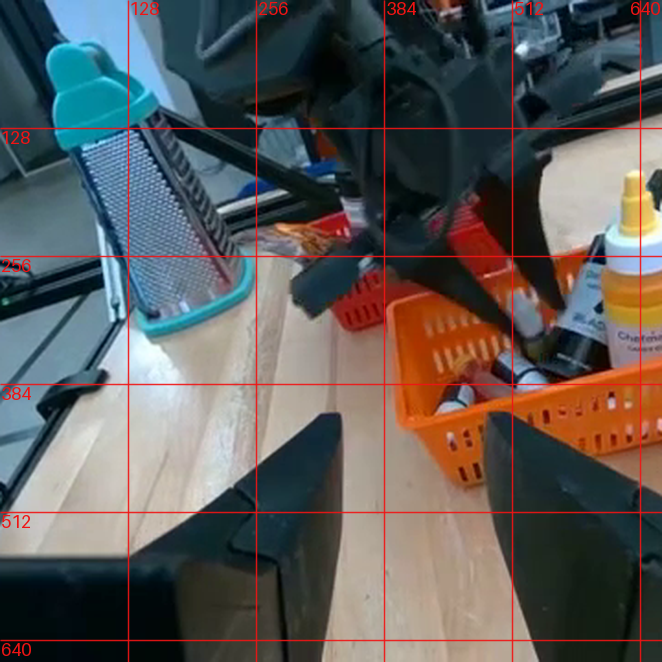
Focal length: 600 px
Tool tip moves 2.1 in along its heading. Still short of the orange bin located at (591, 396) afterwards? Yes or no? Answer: Yes.
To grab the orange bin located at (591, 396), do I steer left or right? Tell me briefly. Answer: Right for the orange bin located at (591, 396).
